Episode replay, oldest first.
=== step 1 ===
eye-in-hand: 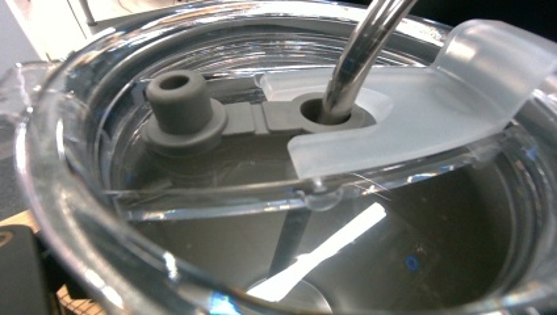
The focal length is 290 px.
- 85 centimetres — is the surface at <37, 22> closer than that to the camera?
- no
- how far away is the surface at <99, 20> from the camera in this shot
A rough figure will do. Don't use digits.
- one hundred forty-seven centimetres
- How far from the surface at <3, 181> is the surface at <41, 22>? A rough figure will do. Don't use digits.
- ninety-one centimetres
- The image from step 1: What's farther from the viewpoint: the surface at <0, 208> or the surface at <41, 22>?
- the surface at <41, 22>
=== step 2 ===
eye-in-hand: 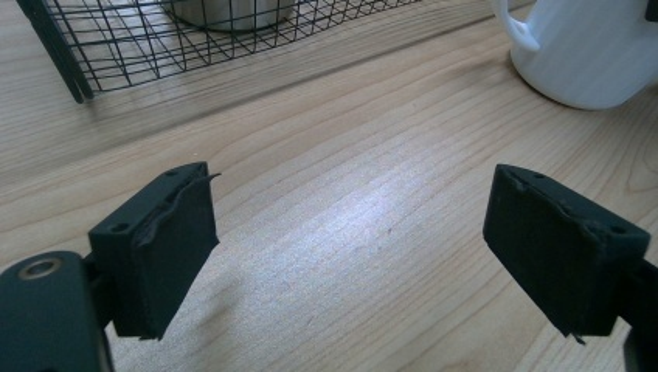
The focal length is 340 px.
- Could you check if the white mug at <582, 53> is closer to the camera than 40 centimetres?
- yes
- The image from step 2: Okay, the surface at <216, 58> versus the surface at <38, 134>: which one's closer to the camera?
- the surface at <38, 134>
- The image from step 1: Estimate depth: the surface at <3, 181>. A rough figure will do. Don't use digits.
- one hundred nine centimetres
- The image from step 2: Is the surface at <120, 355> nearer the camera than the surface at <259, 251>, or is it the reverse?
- the surface at <120, 355>
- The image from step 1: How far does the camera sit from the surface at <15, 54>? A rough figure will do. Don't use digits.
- one hundred twenty-two centimetres
